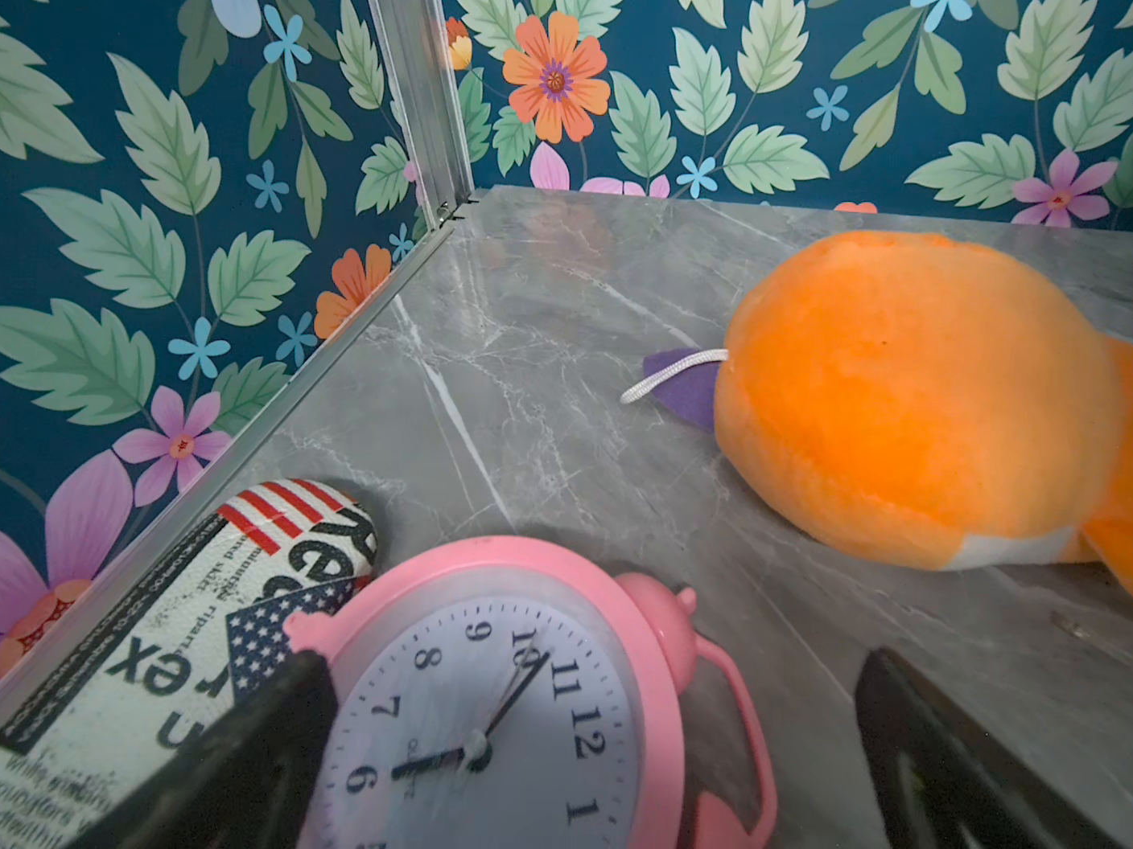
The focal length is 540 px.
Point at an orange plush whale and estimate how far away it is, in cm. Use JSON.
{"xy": [932, 415], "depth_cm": 14.7}
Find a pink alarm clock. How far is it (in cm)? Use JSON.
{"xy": [508, 662], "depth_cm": 15.3}
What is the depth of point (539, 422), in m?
0.260
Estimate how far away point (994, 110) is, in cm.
35.7
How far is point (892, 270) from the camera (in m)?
0.168
